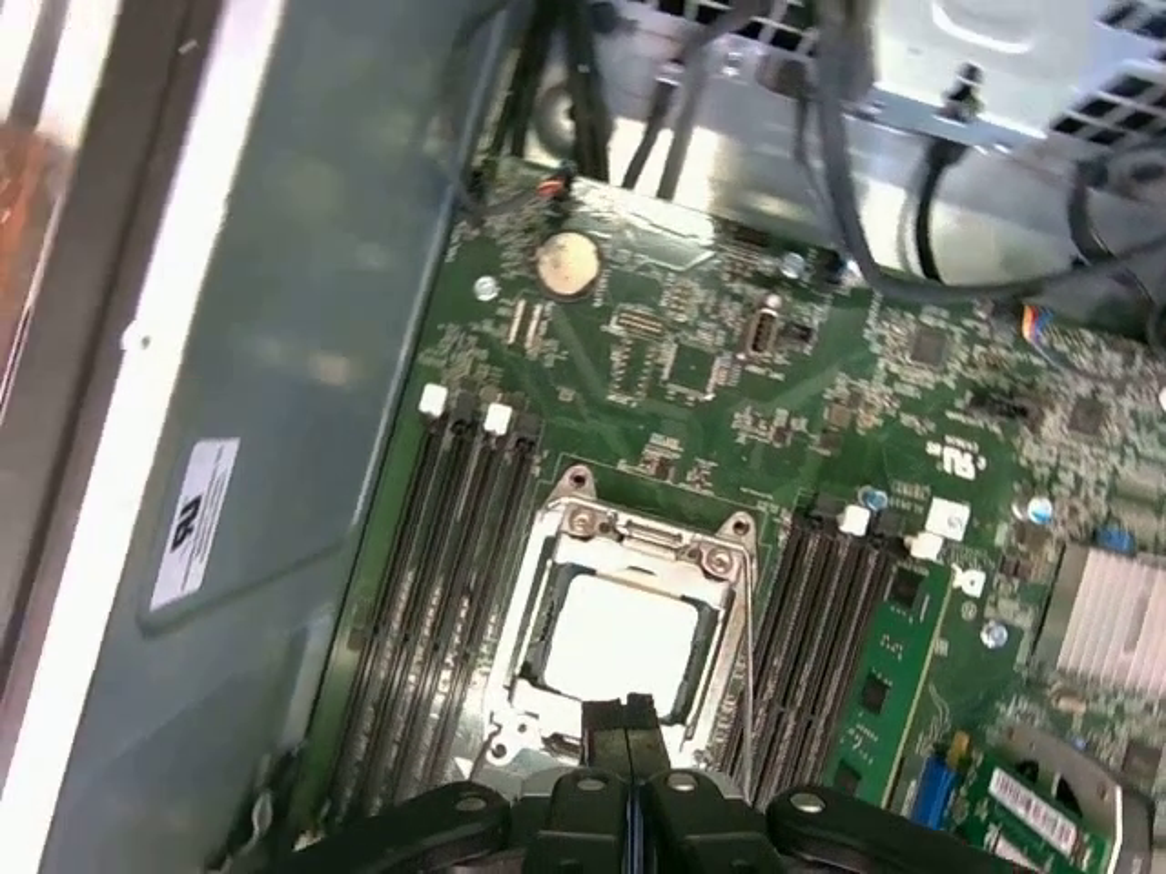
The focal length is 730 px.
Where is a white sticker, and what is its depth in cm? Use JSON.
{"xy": [212, 456], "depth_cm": 12.7}
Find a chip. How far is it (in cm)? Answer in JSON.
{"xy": [930, 346], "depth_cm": 23.9}
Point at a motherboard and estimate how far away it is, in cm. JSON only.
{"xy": [726, 483], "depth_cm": 23.9}
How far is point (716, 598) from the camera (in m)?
0.232
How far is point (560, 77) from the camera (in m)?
0.252
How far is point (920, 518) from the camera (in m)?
0.240
